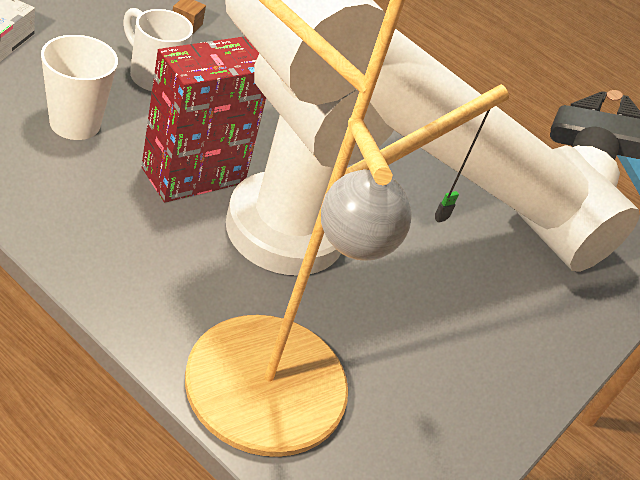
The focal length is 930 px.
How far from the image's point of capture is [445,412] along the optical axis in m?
0.913

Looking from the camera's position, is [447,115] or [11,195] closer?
[447,115]

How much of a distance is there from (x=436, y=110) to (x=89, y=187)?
15.31 inches

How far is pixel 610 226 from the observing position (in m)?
1.050

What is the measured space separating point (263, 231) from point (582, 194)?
0.362m

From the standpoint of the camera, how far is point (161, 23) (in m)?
1.154

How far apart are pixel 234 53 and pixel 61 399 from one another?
905mm

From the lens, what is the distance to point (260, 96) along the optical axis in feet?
3.211

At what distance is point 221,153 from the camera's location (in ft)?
3.317

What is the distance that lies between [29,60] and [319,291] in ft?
1.545

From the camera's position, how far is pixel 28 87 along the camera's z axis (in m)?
1.098

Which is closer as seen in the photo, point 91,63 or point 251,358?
point 251,358

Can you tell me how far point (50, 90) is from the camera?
1008 mm

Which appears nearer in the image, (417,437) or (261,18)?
(261,18)

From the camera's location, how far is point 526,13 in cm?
303.0

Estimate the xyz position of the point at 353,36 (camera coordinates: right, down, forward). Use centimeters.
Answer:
(2.8, -16.9, 77.2)

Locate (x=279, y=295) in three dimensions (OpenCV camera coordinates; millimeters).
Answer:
(-42, 58, 967)
